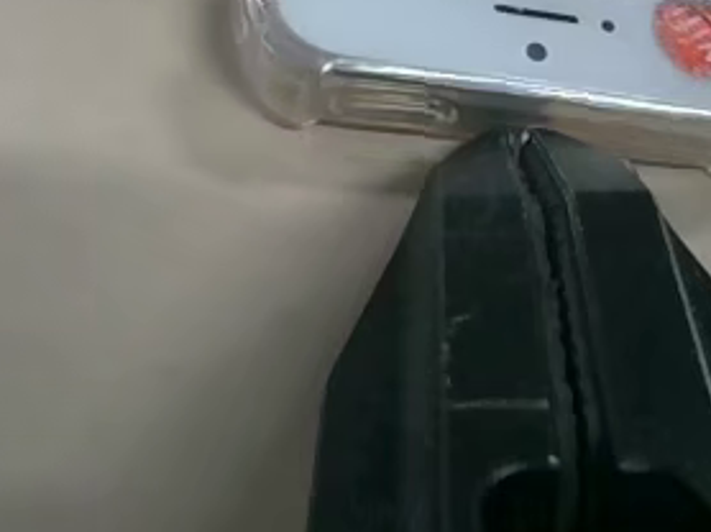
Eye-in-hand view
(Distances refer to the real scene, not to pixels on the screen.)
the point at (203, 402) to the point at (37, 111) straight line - 3.3 centimeters.
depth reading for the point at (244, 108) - 10.3 centimeters.
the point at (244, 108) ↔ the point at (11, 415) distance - 3.6 centimeters.
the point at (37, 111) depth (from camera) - 9.9 centimeters.
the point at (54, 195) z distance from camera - 9.7 centimeters.
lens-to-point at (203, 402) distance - 9.1 centimeters.
